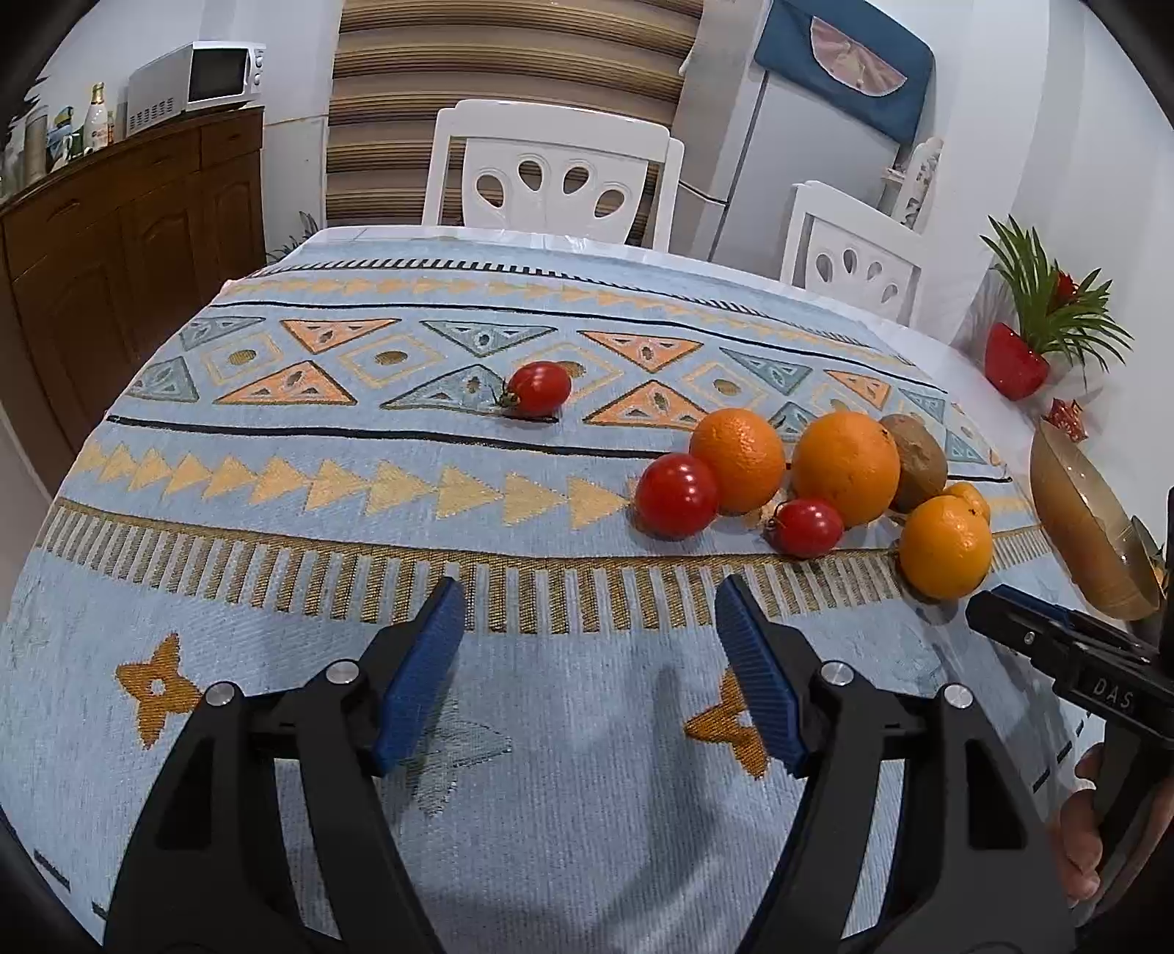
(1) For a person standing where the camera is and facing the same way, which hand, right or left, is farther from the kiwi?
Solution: Left.
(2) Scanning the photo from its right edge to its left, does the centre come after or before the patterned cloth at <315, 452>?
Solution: Before.
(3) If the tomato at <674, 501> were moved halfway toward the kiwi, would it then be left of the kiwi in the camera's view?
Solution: Yes.
